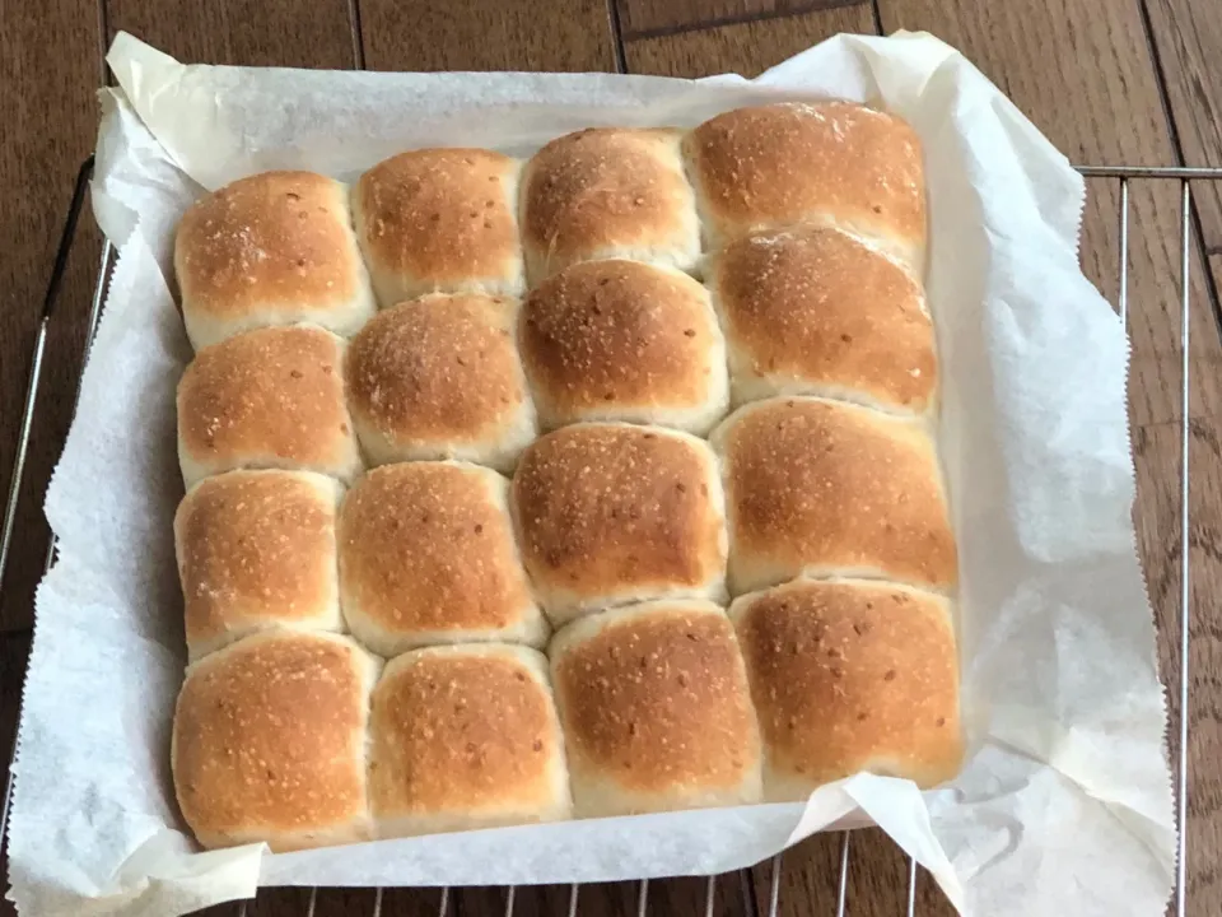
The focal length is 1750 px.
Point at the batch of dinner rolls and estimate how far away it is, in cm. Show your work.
Pixel: (560, 484)
Edge pixels: (191, 618), (929, 344)
Apparent span = sqrt((929 - 191)**2 + (618 - 344)**2) = 787 px
Real span ~ 21.5 cm
Depth = focal length * real span / apparent span = 1750 * 21.5 / 787 = 47.8 cm
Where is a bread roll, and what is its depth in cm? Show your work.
Pixel: (831, 496)
Edge pixels: (722, 462), (951, 534)
Apparent span = sqrt((951 - 722)**2 + (534 - 462)**2) = 240 px
Real span ~ 6.4 cm
Depth = focal length * real span / apparent span = 1750 * 6.4 / 240 = 46.7 cm
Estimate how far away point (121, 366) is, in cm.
51.4
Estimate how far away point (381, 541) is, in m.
0.473
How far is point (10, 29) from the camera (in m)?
0.622
